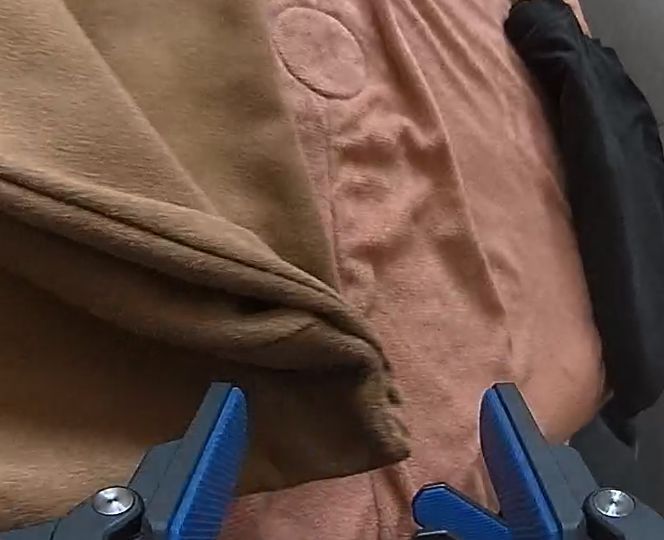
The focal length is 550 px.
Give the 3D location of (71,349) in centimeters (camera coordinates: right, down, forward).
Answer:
(-6.9, 2.1, 13.4)

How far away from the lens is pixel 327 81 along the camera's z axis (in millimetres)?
232

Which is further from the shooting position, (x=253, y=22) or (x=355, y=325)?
(x=253, y=22)

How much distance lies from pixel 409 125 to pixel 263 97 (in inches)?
4.07

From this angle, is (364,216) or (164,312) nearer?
(164,312)

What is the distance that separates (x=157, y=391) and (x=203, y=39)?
11.6 cm

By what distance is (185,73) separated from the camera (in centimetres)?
16.9

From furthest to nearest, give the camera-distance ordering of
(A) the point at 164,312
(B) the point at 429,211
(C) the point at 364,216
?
(B) the point at 429,211 → (C) the point at 364,216 → (A) the point at 164,312

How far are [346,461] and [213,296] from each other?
0.069m

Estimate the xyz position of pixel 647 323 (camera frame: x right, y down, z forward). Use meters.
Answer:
(0.248, 0.044, 0.383)

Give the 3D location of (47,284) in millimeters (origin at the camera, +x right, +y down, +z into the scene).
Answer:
(-67, 4, 117)

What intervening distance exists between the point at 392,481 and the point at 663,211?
43.5 cm

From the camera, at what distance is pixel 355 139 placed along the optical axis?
237mm

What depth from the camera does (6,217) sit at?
10.6 cm

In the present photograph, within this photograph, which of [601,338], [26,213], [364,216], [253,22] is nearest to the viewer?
[26,213]

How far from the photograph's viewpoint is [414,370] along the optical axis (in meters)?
0.238

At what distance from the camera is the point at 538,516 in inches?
2.98

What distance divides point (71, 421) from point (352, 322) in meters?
0.080

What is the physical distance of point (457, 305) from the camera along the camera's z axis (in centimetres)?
27.0

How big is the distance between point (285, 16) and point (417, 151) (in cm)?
9.3

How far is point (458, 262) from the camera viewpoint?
0.276m

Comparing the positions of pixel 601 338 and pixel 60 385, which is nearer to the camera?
pixel 60 385

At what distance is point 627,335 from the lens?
0.379 m
